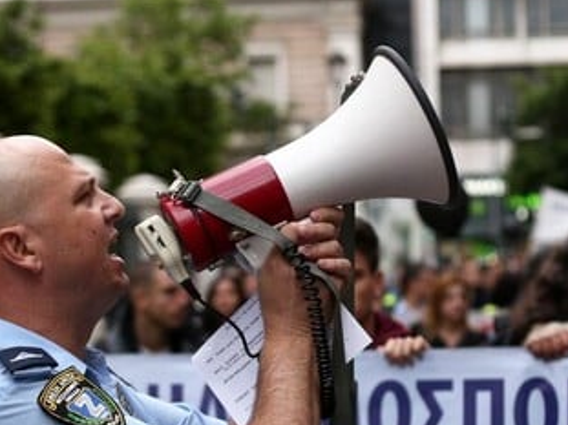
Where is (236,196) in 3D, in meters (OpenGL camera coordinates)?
(-0.07, 0.03, -2.45)

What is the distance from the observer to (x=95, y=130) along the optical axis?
80.5 feet

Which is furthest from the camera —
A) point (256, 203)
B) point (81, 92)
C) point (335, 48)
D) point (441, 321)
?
point (335, 48)

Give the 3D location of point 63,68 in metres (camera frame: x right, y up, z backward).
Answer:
(-3.00, 1.96, -21.52)

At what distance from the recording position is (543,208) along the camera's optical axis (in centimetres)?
1753

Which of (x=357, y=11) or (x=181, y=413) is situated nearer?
(x=181, y=413)

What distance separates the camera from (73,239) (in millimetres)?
2557

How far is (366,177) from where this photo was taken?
2504 mm

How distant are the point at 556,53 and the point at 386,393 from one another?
42.4m

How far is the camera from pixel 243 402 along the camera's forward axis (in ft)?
8.46

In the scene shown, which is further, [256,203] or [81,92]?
[81,92]

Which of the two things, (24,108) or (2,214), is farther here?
(24,108)

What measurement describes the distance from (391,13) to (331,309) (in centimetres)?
4658

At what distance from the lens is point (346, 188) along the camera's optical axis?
250cm

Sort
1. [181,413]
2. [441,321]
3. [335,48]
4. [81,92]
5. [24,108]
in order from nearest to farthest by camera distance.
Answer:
[181,413], [441,321], [24,108], [81,92], [335,48]

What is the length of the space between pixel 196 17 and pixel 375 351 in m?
35.6

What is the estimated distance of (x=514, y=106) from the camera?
45.6 metres

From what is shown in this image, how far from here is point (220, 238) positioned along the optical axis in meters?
2.46

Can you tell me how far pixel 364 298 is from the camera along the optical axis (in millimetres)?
5232

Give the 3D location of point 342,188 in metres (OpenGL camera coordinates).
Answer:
(0.09, 0.04, -2.50)

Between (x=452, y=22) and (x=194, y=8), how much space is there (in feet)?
32.6

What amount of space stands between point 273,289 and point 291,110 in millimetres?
39026

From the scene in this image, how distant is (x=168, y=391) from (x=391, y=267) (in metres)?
30.0
